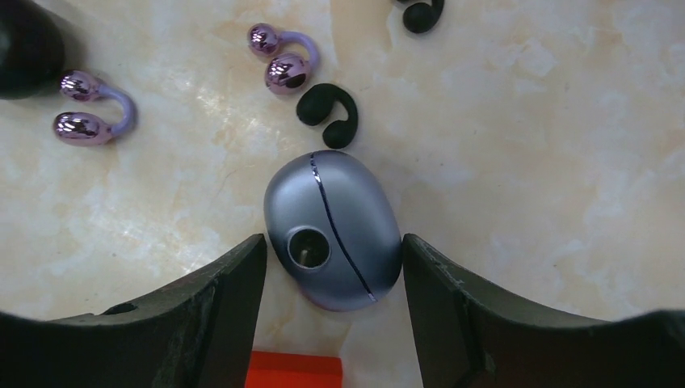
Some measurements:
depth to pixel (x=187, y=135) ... 14.7 cm
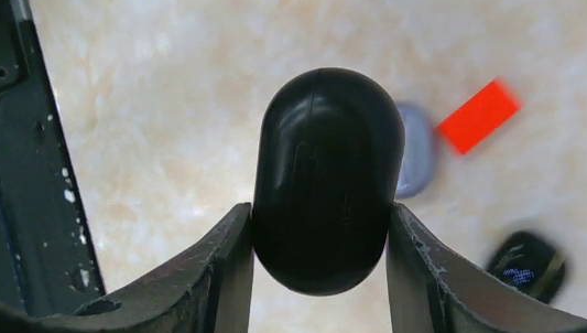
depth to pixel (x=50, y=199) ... 38.7 cm
